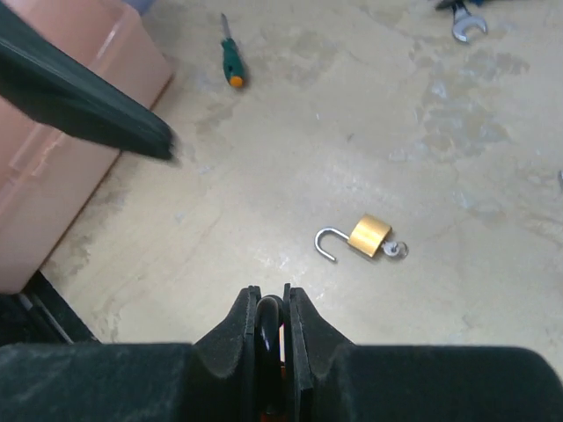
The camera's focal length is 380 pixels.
Seen from the camera, the spot at pixel (x=464, y=253) lies at a depth of 35.6 centimetres.
Measured from the camera, the spot at pixel (x=484, y=193) is 36.9 centimetres away.
The distance from the camera to the spot at pixel (x=511, y=265) is 33.9 centimetres.
In camera coordinates, the spot at pixel (x=7, y=192) has a depth of 44.1 centimetres.
The picture puts the spot at pixel (x=404, y=72) at a depth of 44.9 centimetres.
